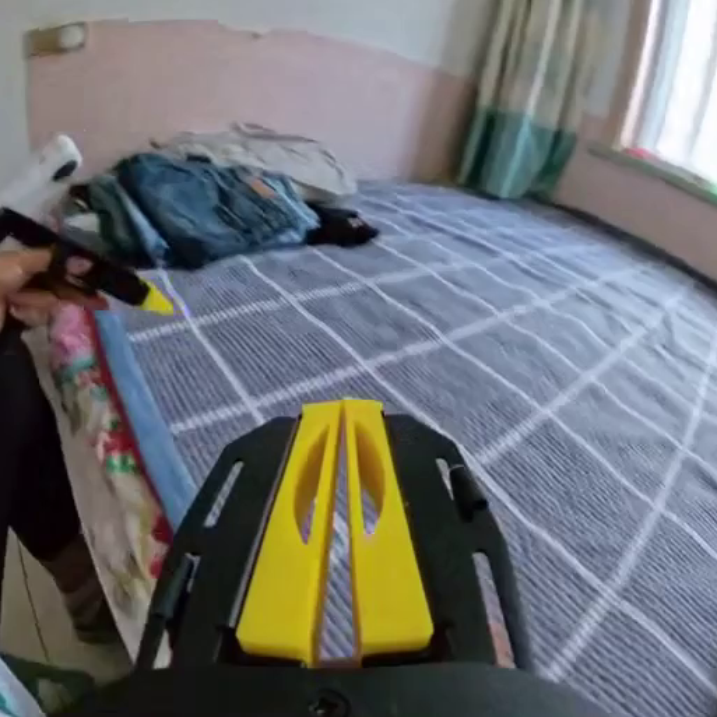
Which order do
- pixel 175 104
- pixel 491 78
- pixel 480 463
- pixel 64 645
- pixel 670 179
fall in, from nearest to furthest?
pixel 480 463, pixel 64 645, pixel 175 104, pixel 670 179, pixel 491 78

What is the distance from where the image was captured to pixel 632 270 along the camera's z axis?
118.6cm

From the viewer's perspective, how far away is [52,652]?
44.8cm

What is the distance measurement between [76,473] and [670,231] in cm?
211.9

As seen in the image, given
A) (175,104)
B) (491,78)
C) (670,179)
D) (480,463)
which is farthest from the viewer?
(491,78)

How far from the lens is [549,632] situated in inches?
9.60

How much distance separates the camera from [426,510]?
0.078 meters

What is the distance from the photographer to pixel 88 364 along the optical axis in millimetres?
431

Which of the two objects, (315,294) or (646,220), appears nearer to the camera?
(315,294)

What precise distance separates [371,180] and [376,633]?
1.764 meters

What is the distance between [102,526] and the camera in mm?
283

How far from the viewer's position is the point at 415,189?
5.227 feet

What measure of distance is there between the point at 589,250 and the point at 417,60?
110.3cm

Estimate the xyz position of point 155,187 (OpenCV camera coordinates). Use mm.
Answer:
(-379, -331, 658)

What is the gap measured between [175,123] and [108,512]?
49.78 inches

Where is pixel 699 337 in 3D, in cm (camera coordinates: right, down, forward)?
(92.3, -8.8, 83.2)

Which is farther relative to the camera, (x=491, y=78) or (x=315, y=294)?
(x=491, y=78)

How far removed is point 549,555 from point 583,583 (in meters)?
0.042

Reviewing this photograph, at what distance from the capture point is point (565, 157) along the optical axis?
1.688 meters

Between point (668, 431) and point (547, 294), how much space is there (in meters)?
0.418

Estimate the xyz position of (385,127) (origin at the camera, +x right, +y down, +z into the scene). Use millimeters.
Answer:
(114, -1011, 1576)

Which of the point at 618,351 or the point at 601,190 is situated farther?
the point at 601,190

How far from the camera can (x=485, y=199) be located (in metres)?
1.691
